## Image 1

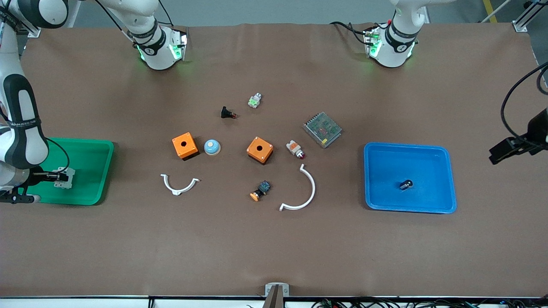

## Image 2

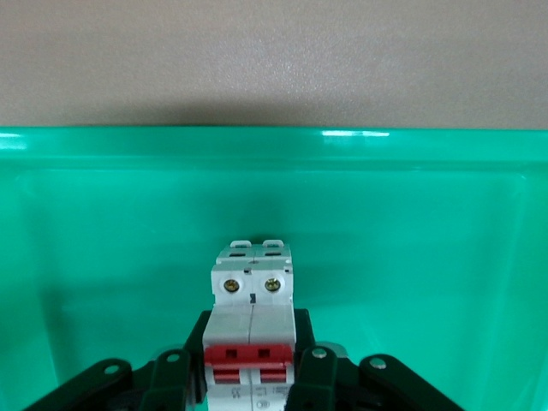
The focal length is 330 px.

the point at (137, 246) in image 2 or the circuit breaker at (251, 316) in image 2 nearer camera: The circuit breaker at (251, 316) in image 2
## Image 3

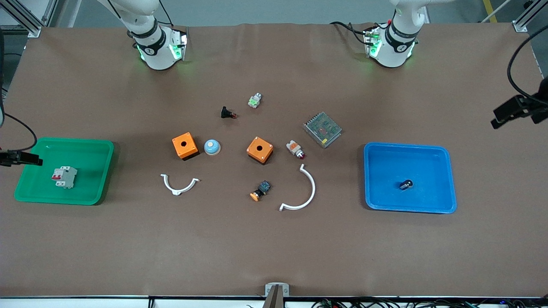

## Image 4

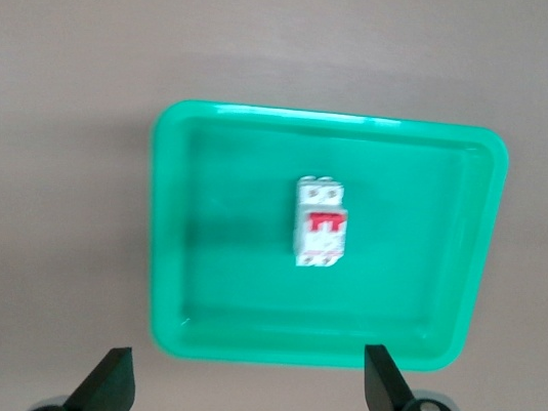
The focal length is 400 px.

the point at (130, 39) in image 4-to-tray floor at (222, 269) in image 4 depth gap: 6.0 centimetres
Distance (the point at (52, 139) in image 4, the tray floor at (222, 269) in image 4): 20.7 centimetres
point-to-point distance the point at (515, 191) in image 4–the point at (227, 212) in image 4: 29.2 centimetres
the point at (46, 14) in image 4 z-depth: 34.6 centimetres
